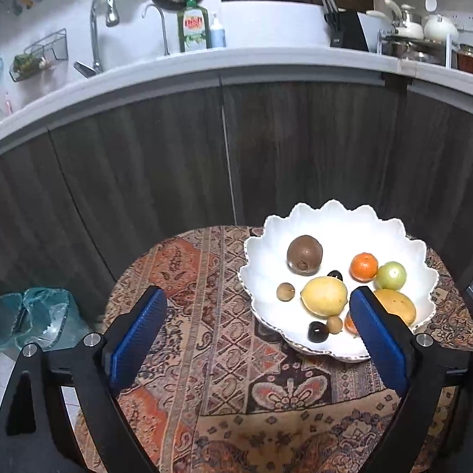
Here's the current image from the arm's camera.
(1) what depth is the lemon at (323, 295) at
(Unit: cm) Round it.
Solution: Somewhere near 30 cm.
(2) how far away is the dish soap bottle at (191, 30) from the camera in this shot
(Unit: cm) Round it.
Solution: 67 cm.
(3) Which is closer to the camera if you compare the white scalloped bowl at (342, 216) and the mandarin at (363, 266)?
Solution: Closer: the mandarin
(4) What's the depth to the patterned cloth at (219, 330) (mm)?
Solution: 319 mm.
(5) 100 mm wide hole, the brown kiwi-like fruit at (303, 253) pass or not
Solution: yes
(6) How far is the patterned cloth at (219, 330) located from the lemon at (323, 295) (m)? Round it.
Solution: Just about 0.15 m.
